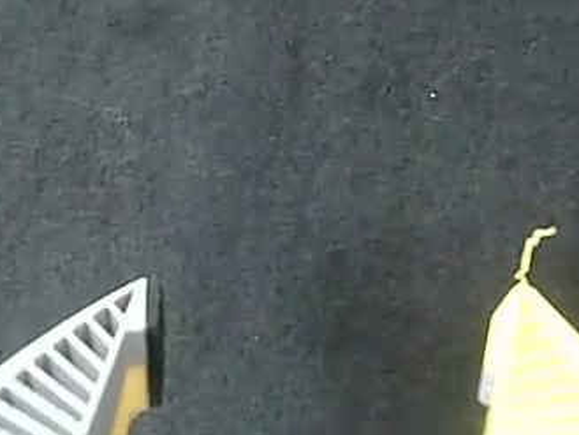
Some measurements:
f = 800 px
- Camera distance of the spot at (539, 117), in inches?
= 6.2
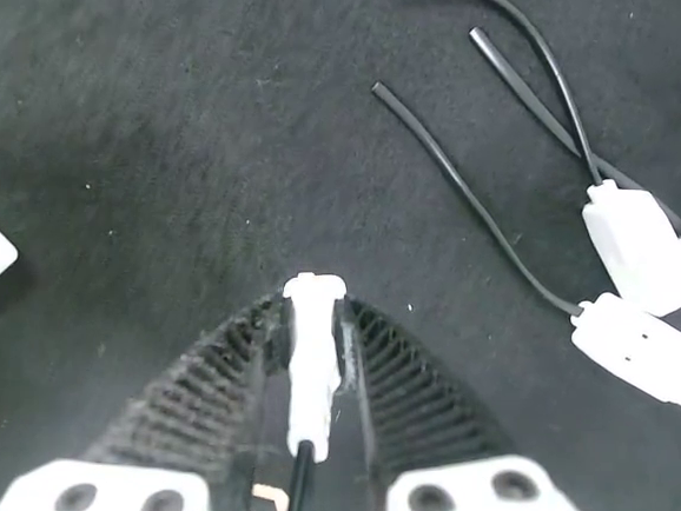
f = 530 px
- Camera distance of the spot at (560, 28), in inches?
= 8.3
